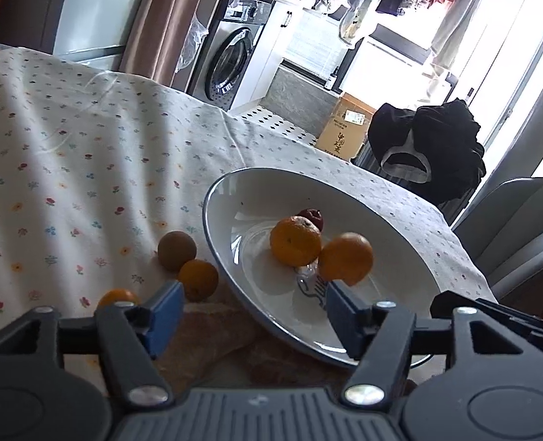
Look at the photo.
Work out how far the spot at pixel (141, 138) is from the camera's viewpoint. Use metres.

0.350 m

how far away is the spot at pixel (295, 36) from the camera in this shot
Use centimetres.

256.4 cm

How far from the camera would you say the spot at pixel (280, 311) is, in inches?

9.7 in

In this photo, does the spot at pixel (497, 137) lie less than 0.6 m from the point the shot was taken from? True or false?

False

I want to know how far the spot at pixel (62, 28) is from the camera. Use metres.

0.743 m

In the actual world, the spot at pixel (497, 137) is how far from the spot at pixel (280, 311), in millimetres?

1512 mm

